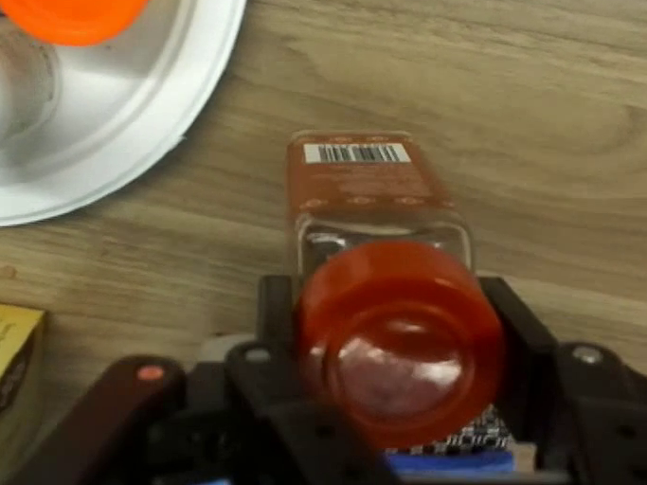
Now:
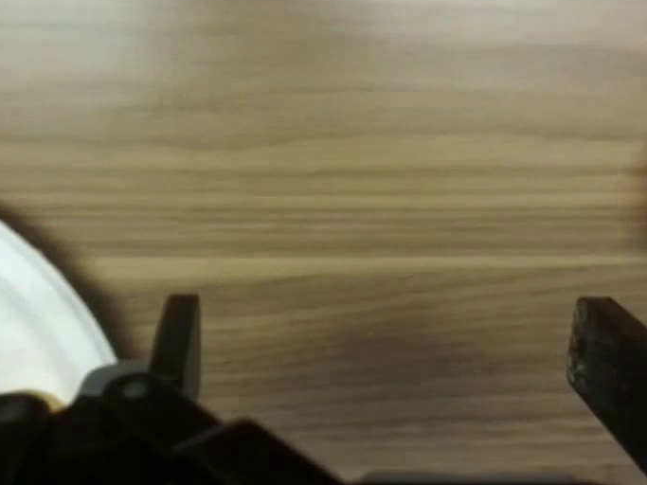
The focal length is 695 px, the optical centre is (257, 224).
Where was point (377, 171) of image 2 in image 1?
out of view
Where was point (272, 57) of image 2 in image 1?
out of view
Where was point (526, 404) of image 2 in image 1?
[636, 37]
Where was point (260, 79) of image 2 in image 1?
out of view
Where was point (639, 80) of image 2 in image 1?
out of view
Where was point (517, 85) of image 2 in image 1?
out of view
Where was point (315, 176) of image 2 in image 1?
out of view
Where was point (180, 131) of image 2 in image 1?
out of view
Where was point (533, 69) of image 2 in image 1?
out of view
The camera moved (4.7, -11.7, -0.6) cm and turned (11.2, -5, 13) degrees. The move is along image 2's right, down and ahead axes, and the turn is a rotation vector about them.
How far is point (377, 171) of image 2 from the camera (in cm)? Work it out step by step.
Match in image 1: out of view, so can't triangulate
Depth by eye ≈ 24.5 cm
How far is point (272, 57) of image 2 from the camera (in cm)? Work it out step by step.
Match in image 1: out of view, so can't triangulate
Depth by eye ≈ 24.1 cm
